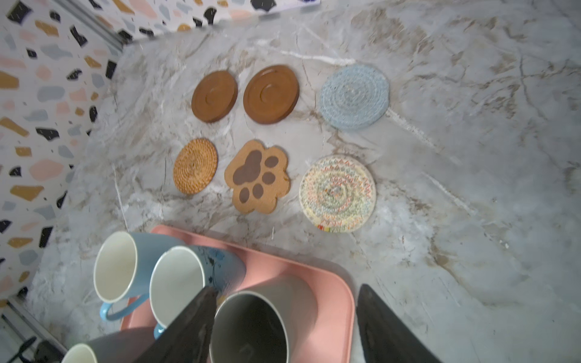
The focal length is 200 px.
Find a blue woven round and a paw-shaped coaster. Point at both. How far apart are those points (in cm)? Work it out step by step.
Blue woven round: pixel (356, 88), depth ≈ 31.5 cm
Paw-shaped coaster: pixel (255, 174), depth ≈ 34.3 cm
Difference across the image ≈ 20.2 cm
Depth difference = 34.3 - 31.5 = 2.8 cm
Total distance = sqrt(difference across the image^2 + depth difference^2) = sqrt(20.2^2 + 2.8^2) = 20.4 cm
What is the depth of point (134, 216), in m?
0.432
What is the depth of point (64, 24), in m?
0.550
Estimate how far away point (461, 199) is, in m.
0.242
